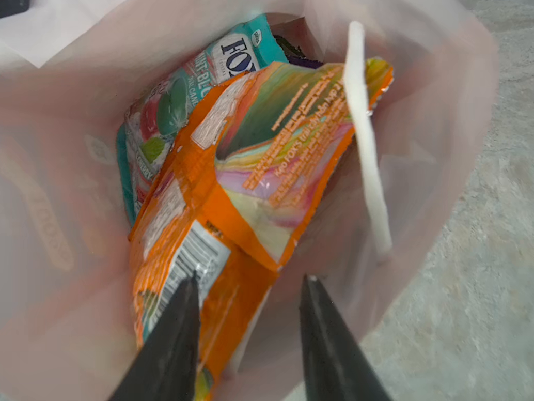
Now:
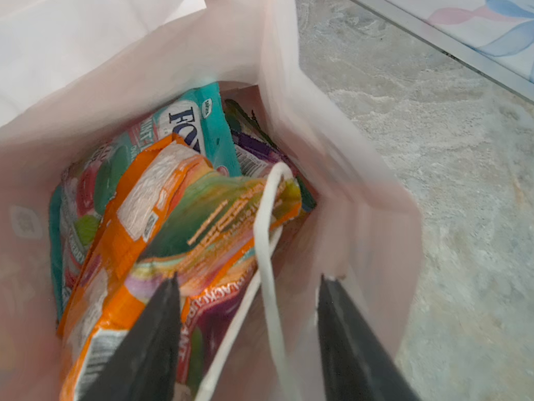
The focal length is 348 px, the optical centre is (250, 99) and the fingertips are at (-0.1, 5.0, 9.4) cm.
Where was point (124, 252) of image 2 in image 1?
[195, 161]
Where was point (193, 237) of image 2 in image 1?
[276, 123]
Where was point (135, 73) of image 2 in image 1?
out of view
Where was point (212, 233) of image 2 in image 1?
[296, 117]
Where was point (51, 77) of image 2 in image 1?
out of view
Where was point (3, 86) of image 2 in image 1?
out of view
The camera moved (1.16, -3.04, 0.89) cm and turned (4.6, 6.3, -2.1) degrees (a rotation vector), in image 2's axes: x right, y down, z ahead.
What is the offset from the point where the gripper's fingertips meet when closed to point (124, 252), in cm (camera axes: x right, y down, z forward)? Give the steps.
In image 1: (195, 161)
Lens distortion: small
Corrected for the turn = (195, 161) rotated by (-4.6, -6.3, 2.1) degrees = (151, 189)
Shift in y = 189 - 252 = -63 px
Pixels from centre = 189 - 99 = 90 px
Depth = (focal length * move down - pixels from centre * move ahead) / shift = (348 * (-3.04) - 90 * 0.89) / (-63) = (-1057.92 - 80.1) / (-63) = -1138.02 / (-63) = 18.1 cm
Right of the camera ~ -6.5 cm
Down from the camera ~ 7.4 cm
Offset = (right, down, depth) - fingertips = (-6.5, 7.4, 18.1) - (-0.1, 5.0, 9.4) = (-6.4, 2.4, 8.7) cm
Is that point where the fingertips would close? no
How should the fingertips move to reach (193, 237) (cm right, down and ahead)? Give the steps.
In image 1: (276, 123)
Lens distortion: small
Corrected for the turn = (276, 123) rotated by (-4.6, -6.3, 2.1) degrees = (236, 151)
Shift in y = 151 - 237 = -86 px
Pixels from centre = 151 - 99 = 52 px
Depth = (focal length * move down - pixels from centre * move ahead) / shift = (348 * (-3.04) - 52 * 0.89) / (-86) = (-1057.92 - 46.28) / (-86) = -1104.2 / (-86) = 12.8 cm
Right of the camera ~ -2.1 cm
Down from the camera ~ 4.8 cm
Offset = (right, down, depth) - fingertips = (-2.1, 4.8, 12.8) - (-0.1, 5.0, 9.4) = (-2.0, -0.2, 3.4) cm
Is that point where the fingertips would close? no
